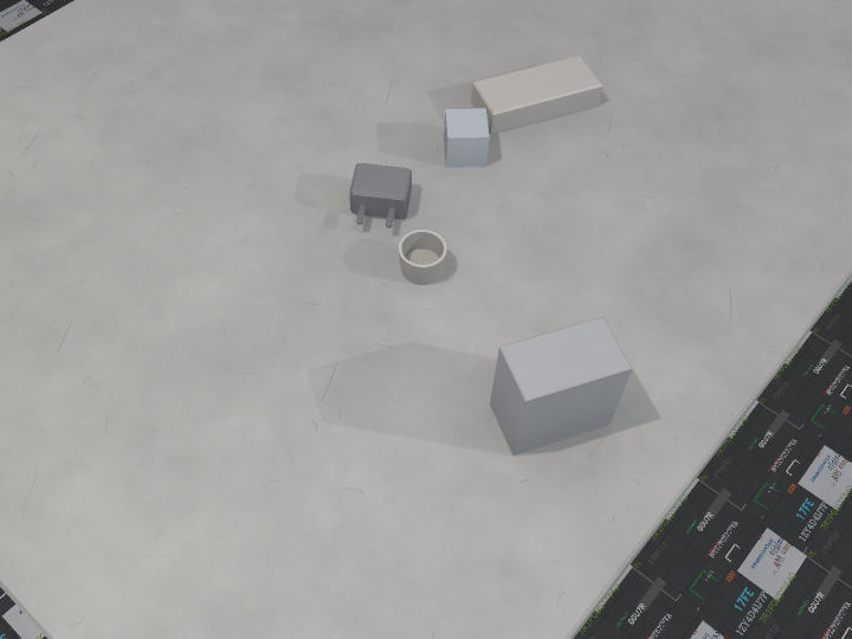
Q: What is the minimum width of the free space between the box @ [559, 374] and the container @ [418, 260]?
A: 9.2cm.
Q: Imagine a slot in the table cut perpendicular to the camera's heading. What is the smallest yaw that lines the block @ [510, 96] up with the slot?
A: 22 degrees.
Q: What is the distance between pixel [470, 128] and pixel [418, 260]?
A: 10.5cm.
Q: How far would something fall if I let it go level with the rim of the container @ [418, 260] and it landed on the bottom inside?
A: 1.5cm.
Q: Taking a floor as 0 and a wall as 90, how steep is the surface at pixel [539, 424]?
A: 90 degrees.
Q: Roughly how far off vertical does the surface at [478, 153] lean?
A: 0 degrees.
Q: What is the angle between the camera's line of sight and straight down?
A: 35 degrees.
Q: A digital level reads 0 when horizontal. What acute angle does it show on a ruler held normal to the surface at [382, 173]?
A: 90 degrees.
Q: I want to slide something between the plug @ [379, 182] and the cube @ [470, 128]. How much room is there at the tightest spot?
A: 3.4cm.
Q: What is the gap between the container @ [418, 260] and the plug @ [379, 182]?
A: 1.7cm.
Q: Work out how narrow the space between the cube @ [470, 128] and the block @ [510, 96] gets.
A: 0.6cm.
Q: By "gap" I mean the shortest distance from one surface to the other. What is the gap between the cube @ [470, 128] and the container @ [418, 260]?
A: 7.5cm.
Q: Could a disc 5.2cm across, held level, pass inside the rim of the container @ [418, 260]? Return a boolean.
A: False
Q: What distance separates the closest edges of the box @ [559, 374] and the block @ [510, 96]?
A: 20.5cm.
